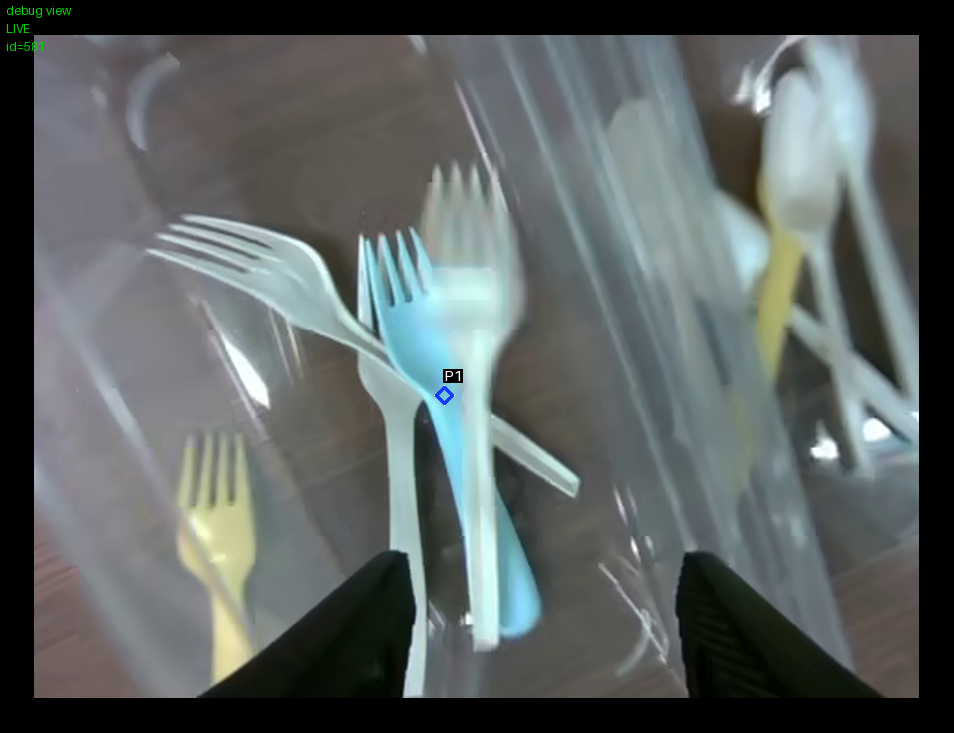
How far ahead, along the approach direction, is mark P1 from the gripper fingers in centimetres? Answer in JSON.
{"answer_cm": 11.9}

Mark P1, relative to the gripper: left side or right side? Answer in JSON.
{"answer": "left"}

